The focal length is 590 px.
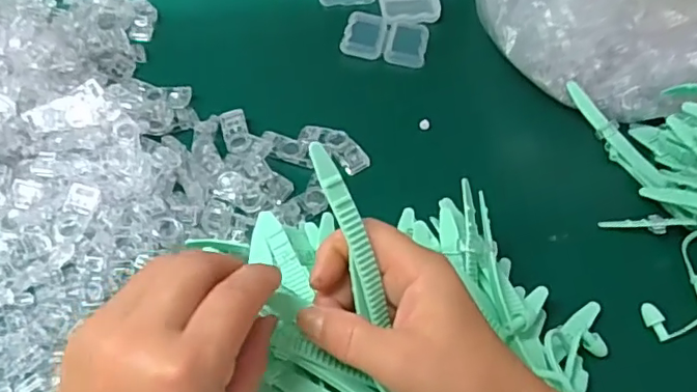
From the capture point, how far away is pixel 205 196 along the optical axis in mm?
413

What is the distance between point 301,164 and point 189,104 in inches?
4.53

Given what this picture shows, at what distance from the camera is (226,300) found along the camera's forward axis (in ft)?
0.759

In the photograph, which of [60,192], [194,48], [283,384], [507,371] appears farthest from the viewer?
[194,48]

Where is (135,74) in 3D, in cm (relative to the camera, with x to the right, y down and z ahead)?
(-18.3, -10.5, 50.3)

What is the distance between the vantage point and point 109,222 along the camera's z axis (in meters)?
0.390

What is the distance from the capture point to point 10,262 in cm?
37.2

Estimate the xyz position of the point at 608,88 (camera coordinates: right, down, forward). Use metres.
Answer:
(0.208, -0.086, 0.469)

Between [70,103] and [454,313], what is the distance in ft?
1.072

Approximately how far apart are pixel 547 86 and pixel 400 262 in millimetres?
276

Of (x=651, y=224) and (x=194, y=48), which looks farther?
(x=194, y=48)

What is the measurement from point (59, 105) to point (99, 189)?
0.266 feet

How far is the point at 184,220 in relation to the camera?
0.398 metres

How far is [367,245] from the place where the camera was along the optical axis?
0.908ft

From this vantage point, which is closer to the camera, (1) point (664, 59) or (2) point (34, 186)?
(2) point (34, 186)

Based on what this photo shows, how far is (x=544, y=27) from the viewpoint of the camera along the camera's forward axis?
0.447 m

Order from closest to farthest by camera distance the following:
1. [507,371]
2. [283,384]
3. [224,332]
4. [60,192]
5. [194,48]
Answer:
[224,332]
[507,371]
[283,384]
[60,192]
[194,48]

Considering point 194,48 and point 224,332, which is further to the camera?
point 194,48

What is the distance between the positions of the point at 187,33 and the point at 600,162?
384mm

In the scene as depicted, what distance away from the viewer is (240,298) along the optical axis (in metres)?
0.234

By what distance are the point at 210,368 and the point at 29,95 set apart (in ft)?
1.088

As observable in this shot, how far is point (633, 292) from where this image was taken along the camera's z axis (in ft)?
1.420

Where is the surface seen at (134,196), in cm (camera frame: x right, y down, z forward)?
(-14.5, 0.0, 39.8)
